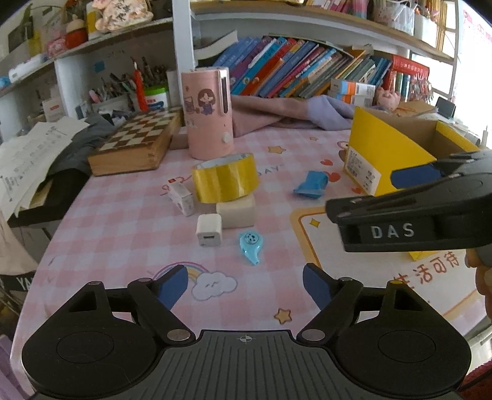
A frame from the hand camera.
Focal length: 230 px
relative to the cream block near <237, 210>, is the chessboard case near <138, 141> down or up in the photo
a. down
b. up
b
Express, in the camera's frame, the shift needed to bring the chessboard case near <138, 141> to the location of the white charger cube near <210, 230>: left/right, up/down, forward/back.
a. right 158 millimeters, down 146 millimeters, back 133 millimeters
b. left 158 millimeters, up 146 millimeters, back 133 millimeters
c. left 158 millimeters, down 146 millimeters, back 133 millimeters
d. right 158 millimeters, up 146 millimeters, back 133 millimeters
a
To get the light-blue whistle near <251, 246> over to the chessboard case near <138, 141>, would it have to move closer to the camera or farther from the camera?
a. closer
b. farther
b
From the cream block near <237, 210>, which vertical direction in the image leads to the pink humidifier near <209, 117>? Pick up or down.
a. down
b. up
b
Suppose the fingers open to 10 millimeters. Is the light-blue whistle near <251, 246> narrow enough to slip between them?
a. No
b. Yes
a
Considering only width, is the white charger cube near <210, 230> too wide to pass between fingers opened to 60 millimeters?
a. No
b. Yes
a
